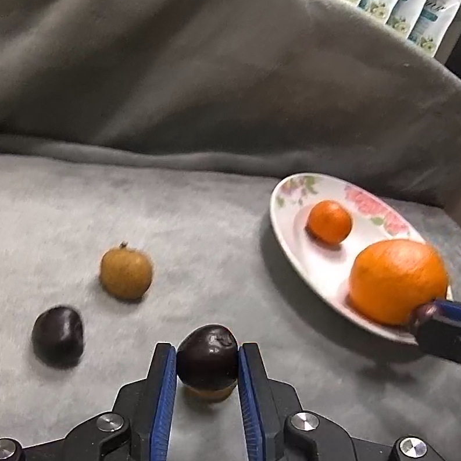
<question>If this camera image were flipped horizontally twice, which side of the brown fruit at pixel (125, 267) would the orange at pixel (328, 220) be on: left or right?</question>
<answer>right</answer>
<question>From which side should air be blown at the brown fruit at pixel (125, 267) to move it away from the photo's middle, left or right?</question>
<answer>right</answer>
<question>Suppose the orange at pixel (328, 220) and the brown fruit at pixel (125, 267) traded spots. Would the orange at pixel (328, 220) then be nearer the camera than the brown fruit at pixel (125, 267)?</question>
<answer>yes</answer>
